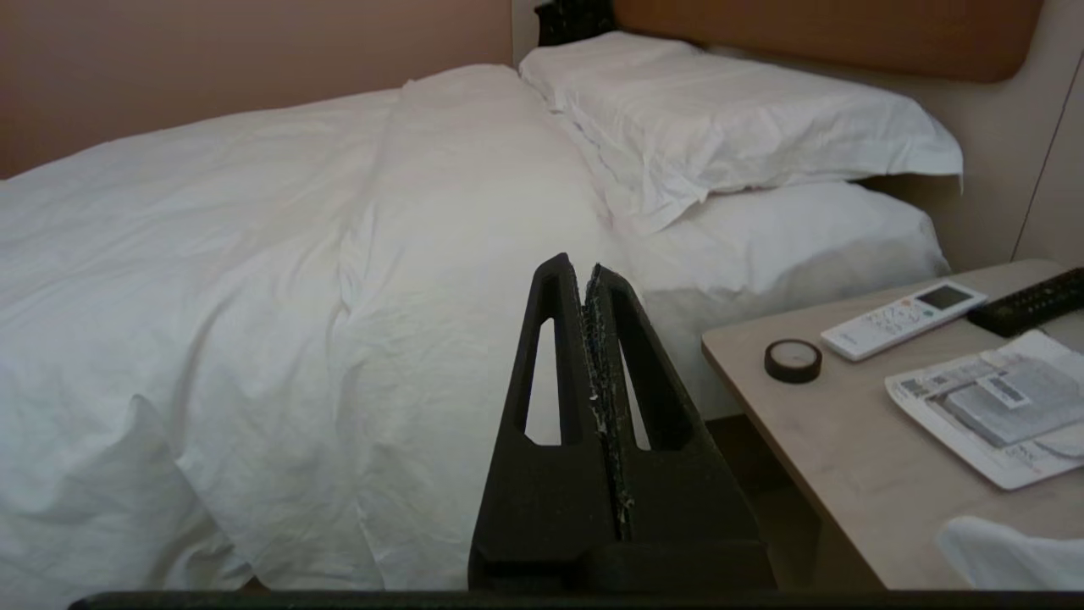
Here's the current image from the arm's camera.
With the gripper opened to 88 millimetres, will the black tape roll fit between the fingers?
yes
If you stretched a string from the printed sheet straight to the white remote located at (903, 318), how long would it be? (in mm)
148
